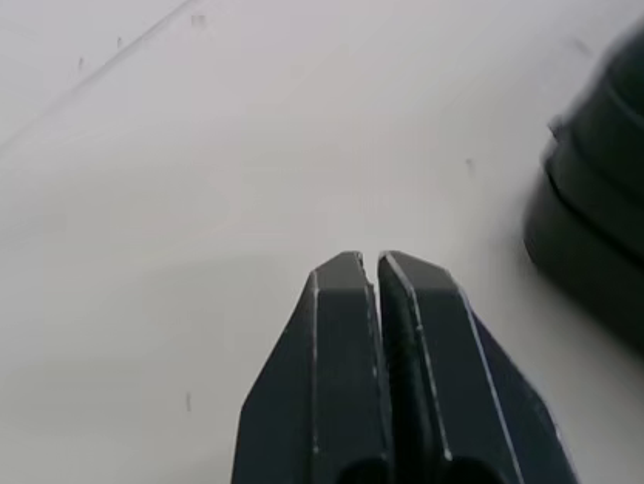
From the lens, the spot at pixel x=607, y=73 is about twelve centimetres away.
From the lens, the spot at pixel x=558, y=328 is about twelve centimetres away.
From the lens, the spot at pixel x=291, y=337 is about seven centimetres away.
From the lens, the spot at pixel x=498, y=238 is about thirteen centimetres away.
